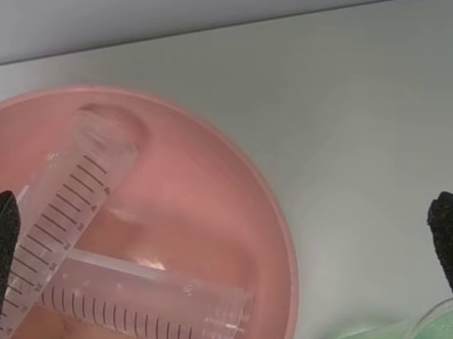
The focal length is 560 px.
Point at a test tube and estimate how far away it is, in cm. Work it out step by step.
Position in the image: (156, 306)
Opposite edges: (136, 337), (157, 270)
Span in the image = sqrt((157 - 136)**2 + (337 - 270)**2) = 70 px
Real span ~ 3.3 cm
Distance = focal length * real span / span in the image = 560 * 3.3 / 70 = 26.4 cm
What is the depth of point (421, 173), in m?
0.311
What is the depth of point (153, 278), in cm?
26.3
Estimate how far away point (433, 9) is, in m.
0.339
